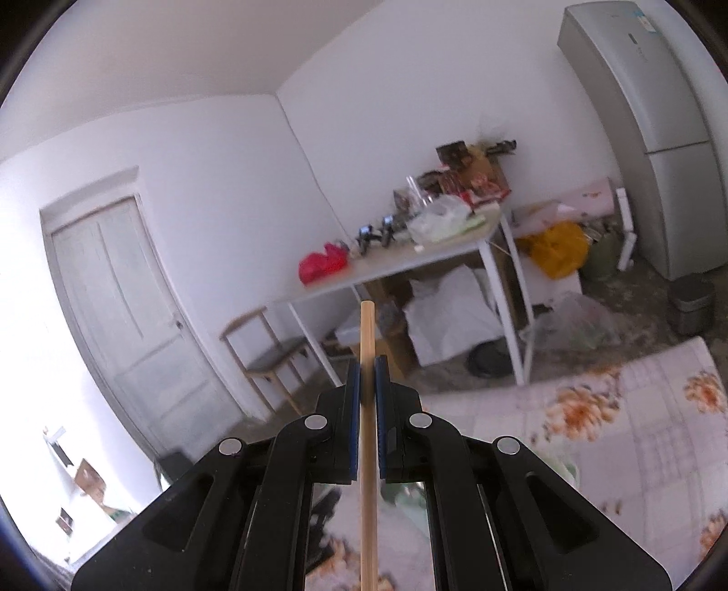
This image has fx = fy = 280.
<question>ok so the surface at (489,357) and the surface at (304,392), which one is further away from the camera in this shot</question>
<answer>surface at (304,392)</answer>
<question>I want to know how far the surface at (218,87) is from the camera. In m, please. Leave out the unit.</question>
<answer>1.74</answer>
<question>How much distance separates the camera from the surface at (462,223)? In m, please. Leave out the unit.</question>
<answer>0.94</answer>
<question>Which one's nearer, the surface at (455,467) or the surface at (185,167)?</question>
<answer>surface at (455,467)</answer>
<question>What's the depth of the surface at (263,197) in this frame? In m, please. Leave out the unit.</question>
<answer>2.16</answer>
